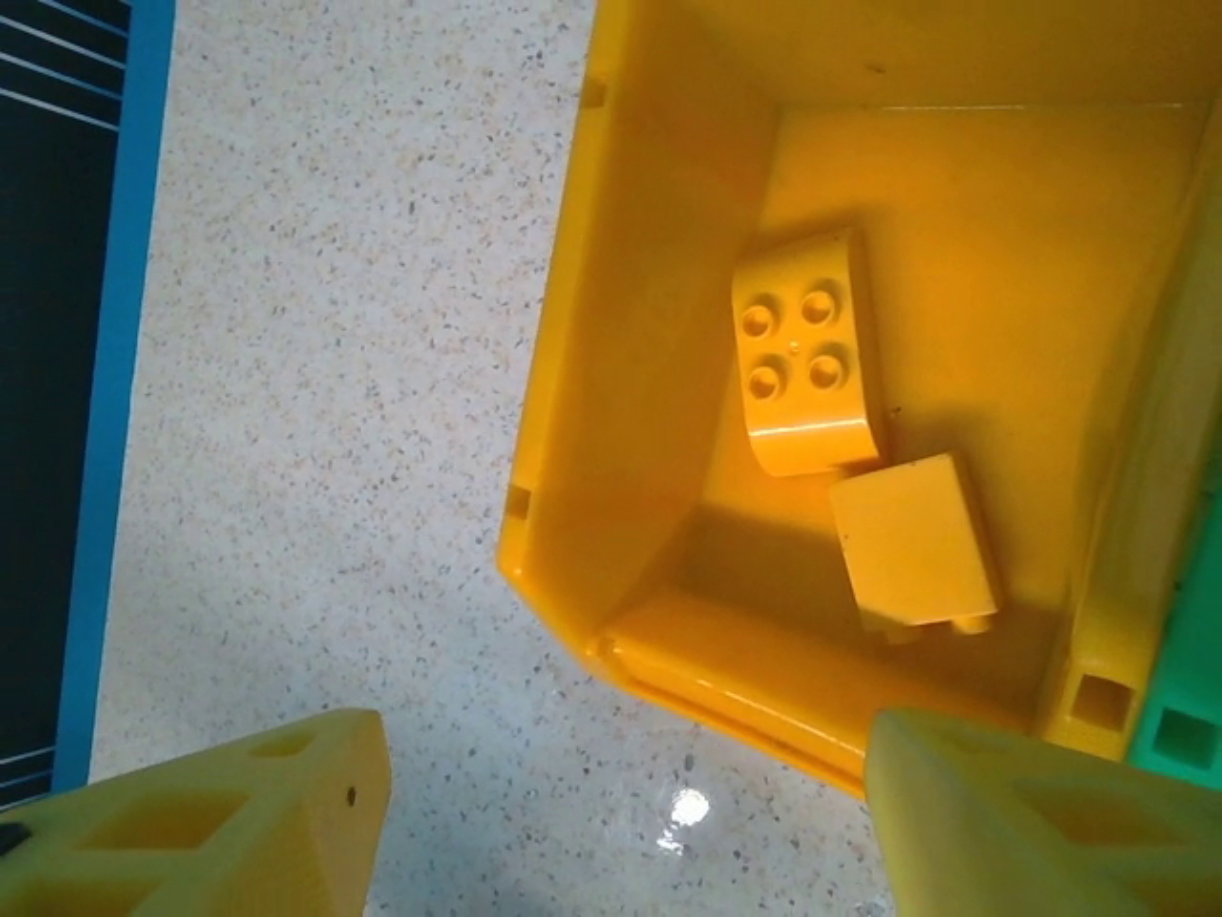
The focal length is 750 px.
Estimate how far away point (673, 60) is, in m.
0.16
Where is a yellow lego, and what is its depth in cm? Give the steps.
Position in the image: (804, 335)
Edge pixels: (794, 245), (819, 471)
Span in pixels = √((819 - 794)² + (471 - 245)²) = 227 px
Physical span ≈ 6.0 cm
Distance from the camera = focal length · physical span / span in pixels = 750 · 6.0 / 227 = 19.8 cm
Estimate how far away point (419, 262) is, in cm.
30.0
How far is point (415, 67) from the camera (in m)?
0.30
